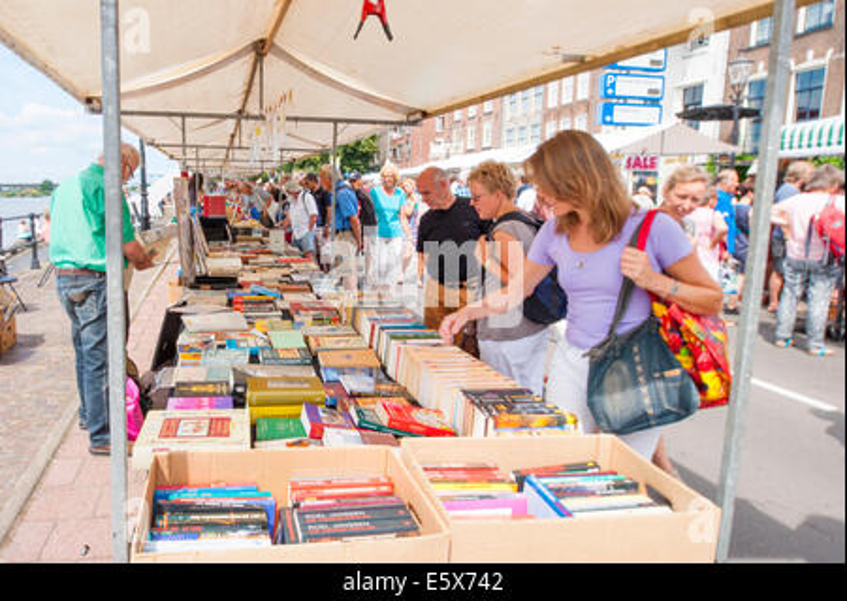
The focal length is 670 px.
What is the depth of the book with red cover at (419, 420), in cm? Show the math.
Endpoints: (374, 409), (454, 432)
Real size: about 28.5 cm
Size in the image = sqrt((454 - 374)^2 + (432 - 409)^2) = 83 px
Distance from the camera = focal length * real size / size in the image = 670 * 28.5 / 83 = 230.1 cm
